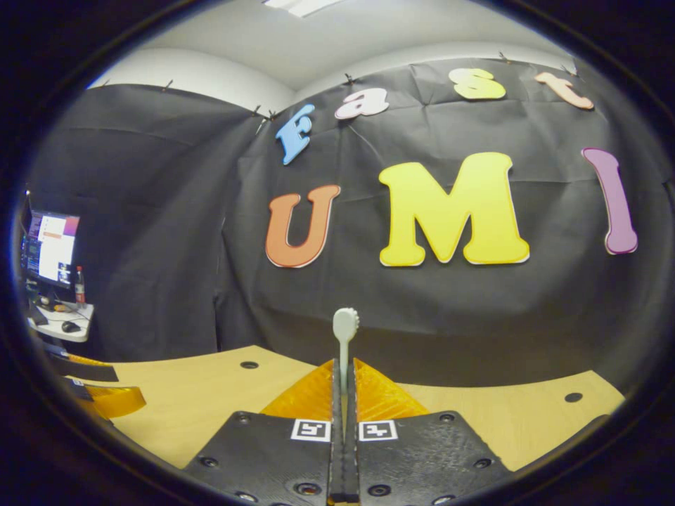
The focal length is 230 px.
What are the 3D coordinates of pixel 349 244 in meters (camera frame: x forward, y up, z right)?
(0.639, 0.028, 0.033)

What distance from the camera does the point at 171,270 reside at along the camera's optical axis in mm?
806

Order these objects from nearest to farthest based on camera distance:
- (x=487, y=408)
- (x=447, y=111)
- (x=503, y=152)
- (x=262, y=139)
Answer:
(x=487, y=408) < (x=503, y=152) < (x=447, y=111) < (x=262, y=139)

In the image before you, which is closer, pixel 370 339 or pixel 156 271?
pixel 370 339

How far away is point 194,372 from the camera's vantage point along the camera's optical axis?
17.72 inches

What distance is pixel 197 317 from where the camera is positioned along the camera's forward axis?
0.865 meters

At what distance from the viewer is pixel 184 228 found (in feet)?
2.862

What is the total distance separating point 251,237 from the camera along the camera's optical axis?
3.023ft

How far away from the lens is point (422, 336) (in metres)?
0.463

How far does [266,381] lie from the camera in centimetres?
48.8

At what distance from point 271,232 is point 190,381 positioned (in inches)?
26.31

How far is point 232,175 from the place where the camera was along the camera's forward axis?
3.464 feet

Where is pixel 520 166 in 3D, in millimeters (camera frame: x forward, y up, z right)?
(381, 252, 449)

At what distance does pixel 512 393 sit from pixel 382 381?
52.7 centimetres

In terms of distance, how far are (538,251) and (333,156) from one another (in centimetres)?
73.7

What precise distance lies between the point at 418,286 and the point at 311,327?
1.142 feet

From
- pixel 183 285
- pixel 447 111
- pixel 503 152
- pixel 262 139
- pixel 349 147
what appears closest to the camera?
pixel 503 152

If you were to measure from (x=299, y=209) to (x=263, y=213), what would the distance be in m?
0.227

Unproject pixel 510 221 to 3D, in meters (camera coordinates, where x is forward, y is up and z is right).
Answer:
(0.390, 0.085, 0.381)

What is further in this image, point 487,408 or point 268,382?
point 268,382

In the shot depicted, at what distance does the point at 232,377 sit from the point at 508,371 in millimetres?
692

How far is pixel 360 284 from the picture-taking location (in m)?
0.585

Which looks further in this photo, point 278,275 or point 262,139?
point 262,139
